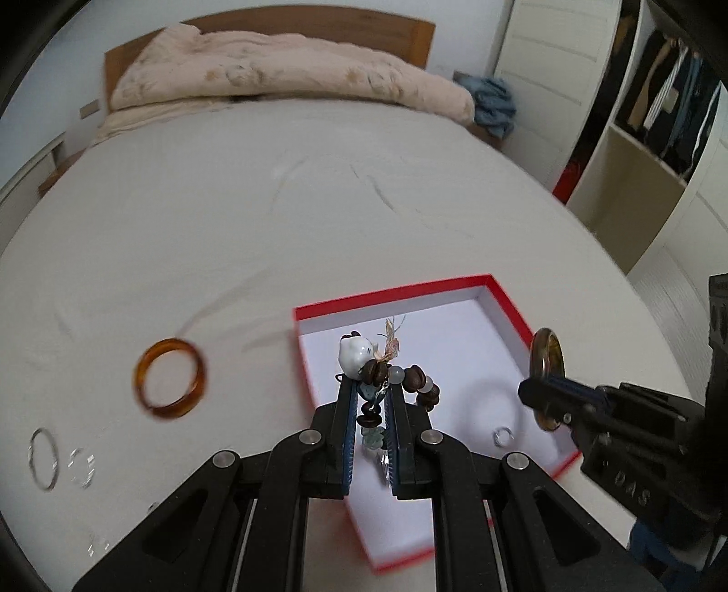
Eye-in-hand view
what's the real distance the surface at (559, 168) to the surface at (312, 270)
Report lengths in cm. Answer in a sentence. They're about 145.8 cm apart.
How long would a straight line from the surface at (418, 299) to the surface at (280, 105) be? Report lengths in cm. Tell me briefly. Best guess: 97.6 cm.
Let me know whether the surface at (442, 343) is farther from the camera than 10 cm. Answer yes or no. yes
